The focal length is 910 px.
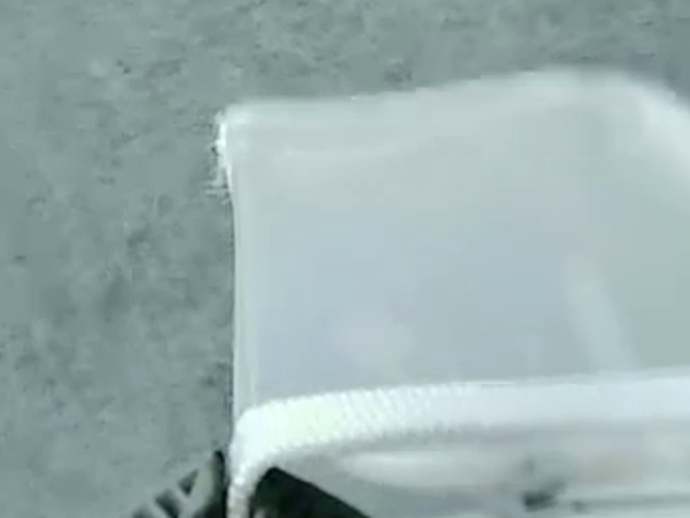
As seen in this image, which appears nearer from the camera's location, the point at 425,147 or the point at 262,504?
the point at 262,504

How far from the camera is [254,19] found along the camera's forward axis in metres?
0.40

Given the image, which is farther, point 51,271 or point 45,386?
point 51,271

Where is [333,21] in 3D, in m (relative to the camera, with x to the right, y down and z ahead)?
(-0.005, -0.098, 0.388)

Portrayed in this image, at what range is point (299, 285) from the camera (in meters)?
0.26

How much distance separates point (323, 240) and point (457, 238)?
39 mm

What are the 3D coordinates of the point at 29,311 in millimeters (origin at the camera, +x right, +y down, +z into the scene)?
(-103, 17, 297)

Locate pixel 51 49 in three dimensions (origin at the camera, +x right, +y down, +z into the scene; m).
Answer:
(-0.124, -0.088, 0.393)

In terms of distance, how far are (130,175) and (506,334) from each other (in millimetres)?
161

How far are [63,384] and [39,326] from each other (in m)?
0.03

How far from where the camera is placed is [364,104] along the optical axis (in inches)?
13.82

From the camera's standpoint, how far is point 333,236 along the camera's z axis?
0.27 meters

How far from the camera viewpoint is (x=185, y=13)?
0.40 metres

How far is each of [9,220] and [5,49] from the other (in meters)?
0.11

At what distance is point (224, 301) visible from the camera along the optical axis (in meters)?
0.29

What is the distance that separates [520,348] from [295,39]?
0.632 feet

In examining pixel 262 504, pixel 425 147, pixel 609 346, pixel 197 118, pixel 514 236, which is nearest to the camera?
pixel 262 504

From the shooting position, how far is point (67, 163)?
344 mm

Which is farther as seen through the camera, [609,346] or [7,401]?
[7,401]

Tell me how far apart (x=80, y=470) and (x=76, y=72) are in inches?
7.43

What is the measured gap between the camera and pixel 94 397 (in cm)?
27.1

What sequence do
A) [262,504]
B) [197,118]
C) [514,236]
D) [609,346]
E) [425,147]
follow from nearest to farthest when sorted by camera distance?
1. [262,504]
2. [609,346]
3. [514,236]
4. [425,147]
5. [197,118]

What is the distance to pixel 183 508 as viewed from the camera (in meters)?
0.11
